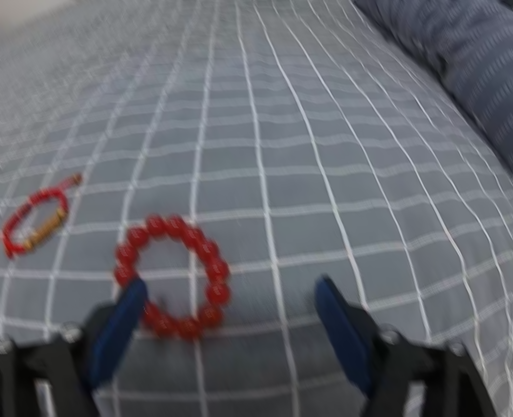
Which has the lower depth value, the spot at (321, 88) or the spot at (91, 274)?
The spot at (91, 274)
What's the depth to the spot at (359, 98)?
~28.5cm
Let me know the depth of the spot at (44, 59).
~38.5cm
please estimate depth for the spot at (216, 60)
~32.6cm
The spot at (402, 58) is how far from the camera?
~41.4cm
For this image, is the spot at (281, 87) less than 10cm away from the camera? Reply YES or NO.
NO
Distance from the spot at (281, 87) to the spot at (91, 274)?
~27.2cm
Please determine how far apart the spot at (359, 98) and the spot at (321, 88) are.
~4.8cm
